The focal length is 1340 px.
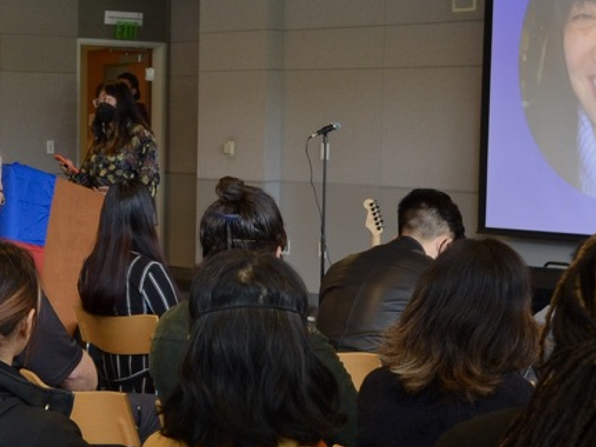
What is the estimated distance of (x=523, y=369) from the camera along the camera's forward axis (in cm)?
309

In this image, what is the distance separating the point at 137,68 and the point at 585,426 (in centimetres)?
1286

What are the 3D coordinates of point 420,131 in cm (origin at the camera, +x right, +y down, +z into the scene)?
(97, -73, 1063)

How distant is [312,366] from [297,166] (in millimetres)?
9326

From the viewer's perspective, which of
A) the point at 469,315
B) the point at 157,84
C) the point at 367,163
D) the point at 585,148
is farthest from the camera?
the point at 157,84

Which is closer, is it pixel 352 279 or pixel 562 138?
pixel 352 279

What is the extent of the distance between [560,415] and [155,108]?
41.9 ft

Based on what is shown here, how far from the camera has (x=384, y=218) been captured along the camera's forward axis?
1085 centimetres

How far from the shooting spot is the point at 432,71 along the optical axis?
34.5 ft

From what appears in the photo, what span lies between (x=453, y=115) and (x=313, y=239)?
1.87 meters

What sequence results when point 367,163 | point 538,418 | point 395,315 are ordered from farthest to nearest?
point 367,163
point 395,315
point 538,418

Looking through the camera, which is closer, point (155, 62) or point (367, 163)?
point (367, 163)

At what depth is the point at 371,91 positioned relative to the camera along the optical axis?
10994 millimetres

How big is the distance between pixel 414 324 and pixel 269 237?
164 centimetres

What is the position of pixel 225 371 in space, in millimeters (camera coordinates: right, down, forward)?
(-124, 254, 2302)

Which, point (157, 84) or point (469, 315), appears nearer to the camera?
point (469, 315)

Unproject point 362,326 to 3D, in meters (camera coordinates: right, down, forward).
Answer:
(0.21, 0.34, 4.40)

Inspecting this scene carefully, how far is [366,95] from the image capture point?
11034 mm

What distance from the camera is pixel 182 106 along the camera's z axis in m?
14.0

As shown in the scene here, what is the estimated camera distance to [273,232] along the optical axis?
458 centimetres

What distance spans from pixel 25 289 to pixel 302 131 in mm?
8751

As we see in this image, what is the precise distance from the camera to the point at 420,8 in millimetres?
10559

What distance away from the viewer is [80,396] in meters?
3.74
